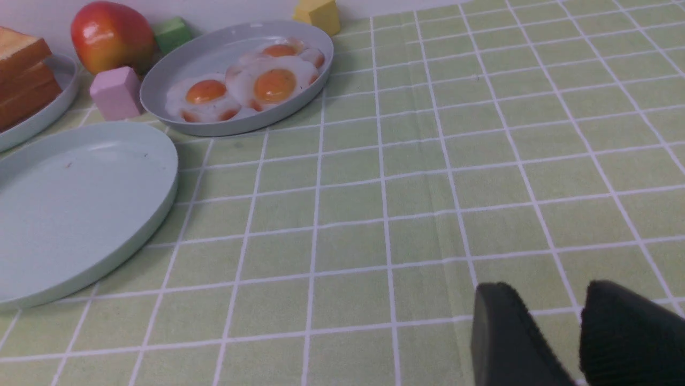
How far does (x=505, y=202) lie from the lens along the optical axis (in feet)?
1.02

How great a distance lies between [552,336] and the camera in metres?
0.24

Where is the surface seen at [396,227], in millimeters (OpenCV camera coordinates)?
(28, 16, 310)

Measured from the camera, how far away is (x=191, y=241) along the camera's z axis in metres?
0.33

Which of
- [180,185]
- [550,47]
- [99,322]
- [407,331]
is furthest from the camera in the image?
[550,47]

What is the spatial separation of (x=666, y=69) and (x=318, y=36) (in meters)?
0.31

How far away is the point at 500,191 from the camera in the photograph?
0.32 m

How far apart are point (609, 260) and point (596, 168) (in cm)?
7.6

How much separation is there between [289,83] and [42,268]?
0.794 feet

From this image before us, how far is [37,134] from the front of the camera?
0.47 metres

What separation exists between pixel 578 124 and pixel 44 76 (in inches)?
18.66

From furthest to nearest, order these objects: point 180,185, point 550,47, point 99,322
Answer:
point 550,47 → point 180,185 → point 99,322

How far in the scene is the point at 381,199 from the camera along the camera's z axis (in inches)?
13.05

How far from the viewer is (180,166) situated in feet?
1.31

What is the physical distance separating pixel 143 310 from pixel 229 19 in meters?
0.37

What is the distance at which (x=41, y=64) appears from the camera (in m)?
0.46

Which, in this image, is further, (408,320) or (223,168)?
(223,168)

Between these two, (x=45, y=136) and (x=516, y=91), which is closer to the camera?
(x=516, y=91)

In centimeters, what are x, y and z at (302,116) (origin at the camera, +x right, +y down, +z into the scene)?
(-4.4, -7.4, 42.2)

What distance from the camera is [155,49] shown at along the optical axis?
521mm

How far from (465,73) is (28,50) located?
15.70 inches

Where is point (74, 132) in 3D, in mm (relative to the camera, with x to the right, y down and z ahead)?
(-243, -60, 426)

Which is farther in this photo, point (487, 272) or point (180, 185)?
point (180, 185)
